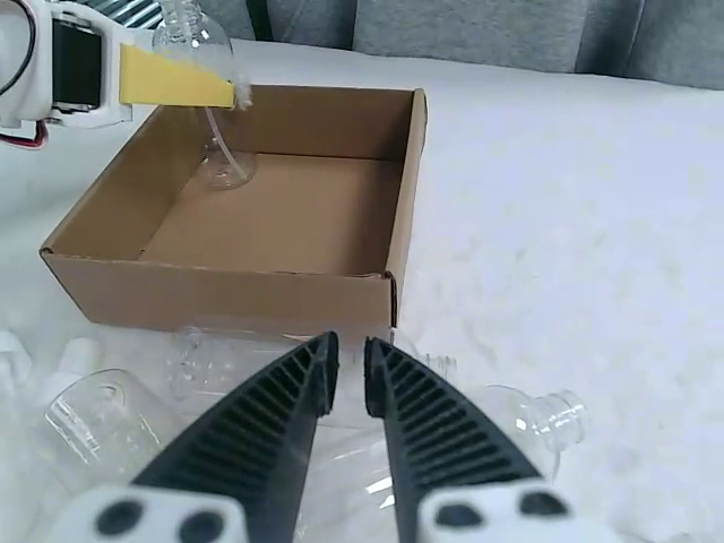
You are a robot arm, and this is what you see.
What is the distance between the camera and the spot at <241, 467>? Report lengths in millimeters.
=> It's roughly 86 millimeters from the lens.
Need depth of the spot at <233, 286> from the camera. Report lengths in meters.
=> About 0.210 meters.
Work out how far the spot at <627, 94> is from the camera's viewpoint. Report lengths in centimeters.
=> 37.3 centimeters.
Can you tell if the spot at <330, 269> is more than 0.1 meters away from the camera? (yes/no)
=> yes
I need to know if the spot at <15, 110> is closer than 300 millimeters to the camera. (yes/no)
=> yes
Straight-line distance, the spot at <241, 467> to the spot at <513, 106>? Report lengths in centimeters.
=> Approximately 34.2 centimeters.
